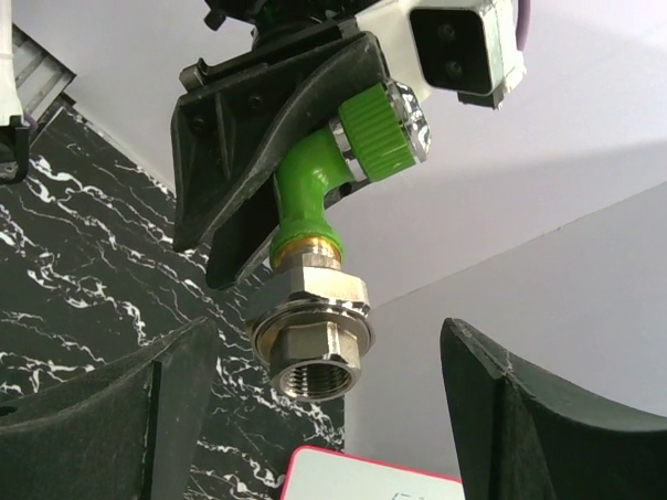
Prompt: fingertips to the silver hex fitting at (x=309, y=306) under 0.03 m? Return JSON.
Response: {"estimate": true}

